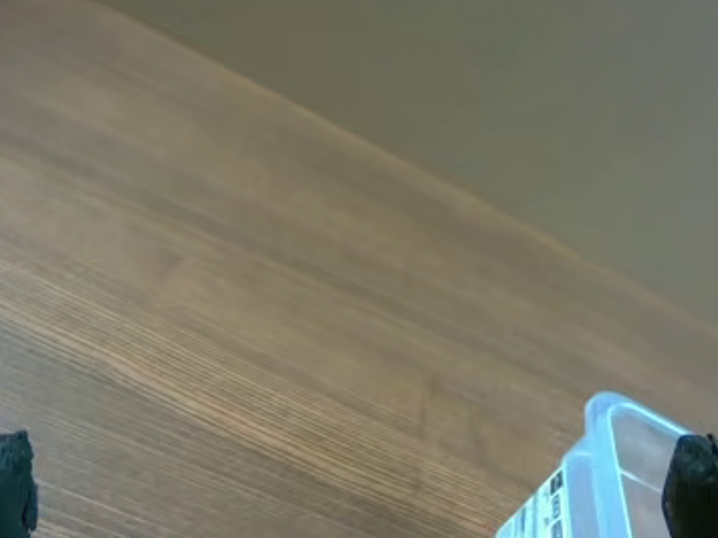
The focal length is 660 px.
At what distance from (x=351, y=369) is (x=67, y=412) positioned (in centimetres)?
15.5

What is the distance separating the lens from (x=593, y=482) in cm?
24.2

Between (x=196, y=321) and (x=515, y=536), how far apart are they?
0.19 metres

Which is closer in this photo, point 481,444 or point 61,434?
point 61,434

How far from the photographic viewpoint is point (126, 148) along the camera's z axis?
43.5 centimetres

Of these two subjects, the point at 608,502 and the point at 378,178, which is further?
the point at 378,178

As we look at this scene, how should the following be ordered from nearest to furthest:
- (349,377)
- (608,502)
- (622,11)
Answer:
(608,502) < (349,377) < (622,11)

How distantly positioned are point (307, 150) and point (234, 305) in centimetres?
22.1

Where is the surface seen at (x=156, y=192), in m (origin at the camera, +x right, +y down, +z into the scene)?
(-0.129, -0.049, 0.414)

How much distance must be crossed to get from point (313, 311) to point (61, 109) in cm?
22.2

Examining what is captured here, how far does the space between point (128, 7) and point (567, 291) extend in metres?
0.47

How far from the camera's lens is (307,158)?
54.3 cm

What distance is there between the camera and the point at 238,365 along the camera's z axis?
33.7cm

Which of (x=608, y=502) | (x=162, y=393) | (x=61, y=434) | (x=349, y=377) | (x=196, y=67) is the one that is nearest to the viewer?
(x=608, y=502)

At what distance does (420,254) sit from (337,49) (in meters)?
0.21

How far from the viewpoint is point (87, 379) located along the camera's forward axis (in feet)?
0.95

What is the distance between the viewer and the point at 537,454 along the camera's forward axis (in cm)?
39.2

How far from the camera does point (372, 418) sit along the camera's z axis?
0.35 metres

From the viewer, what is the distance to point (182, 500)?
0.883ft

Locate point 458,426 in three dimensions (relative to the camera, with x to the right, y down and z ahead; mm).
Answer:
(57, 89, 379)

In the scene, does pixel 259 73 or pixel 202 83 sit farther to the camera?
pixel 259 73

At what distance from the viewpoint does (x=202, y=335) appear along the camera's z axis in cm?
34.1

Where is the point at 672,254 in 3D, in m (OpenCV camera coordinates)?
(0.308, -0.014, 0.644)
